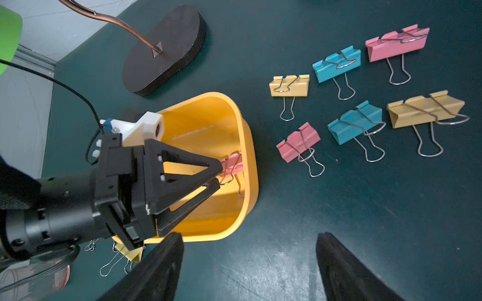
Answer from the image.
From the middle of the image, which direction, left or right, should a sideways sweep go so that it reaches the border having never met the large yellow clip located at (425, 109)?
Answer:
Left
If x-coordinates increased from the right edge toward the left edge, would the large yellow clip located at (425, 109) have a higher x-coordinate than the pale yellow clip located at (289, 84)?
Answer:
No
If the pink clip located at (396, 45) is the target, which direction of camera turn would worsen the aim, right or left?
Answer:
Left
